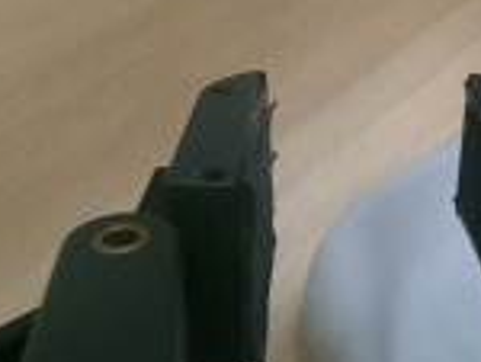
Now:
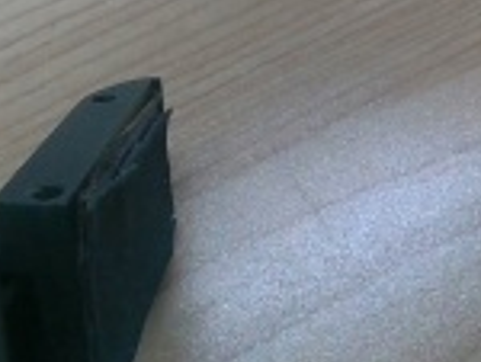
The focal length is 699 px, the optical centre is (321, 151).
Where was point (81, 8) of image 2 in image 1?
out of view
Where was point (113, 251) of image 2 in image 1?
on the gripper
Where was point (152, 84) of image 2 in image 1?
on the gripper
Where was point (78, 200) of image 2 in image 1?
on the gripper
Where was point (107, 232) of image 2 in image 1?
on the gripper
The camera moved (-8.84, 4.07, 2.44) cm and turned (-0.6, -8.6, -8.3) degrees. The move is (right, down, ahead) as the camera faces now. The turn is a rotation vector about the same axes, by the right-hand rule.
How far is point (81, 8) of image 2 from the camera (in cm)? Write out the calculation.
In image 1: out of view, so can't triangulate
Estimated depth ~ 12.3 cm
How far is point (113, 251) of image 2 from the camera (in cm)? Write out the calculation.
In image 1: it moves with the camera, so can't triangulate
Estimated depth ~ 7.6 cm
